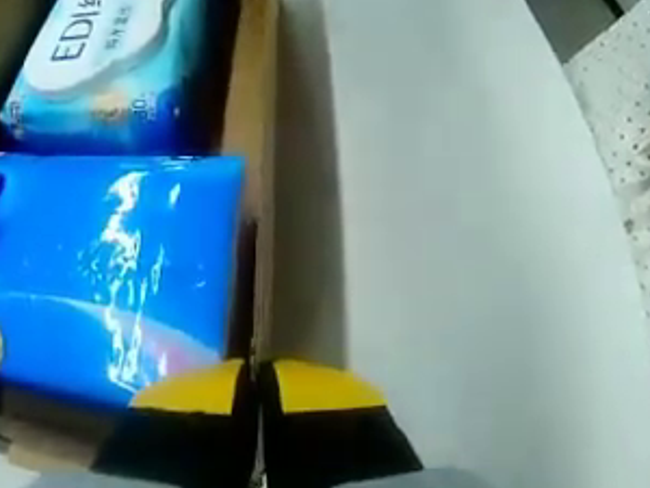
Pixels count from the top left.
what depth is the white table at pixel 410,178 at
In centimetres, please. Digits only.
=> 24
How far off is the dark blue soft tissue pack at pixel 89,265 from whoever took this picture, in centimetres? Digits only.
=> 14
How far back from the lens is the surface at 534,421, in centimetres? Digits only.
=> 19
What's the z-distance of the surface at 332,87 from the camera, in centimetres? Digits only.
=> 26
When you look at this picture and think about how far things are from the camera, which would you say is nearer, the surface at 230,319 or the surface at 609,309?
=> surface at 230,319
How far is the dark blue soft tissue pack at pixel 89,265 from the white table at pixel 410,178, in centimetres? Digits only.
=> 16
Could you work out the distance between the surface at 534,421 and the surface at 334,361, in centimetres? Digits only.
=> 10
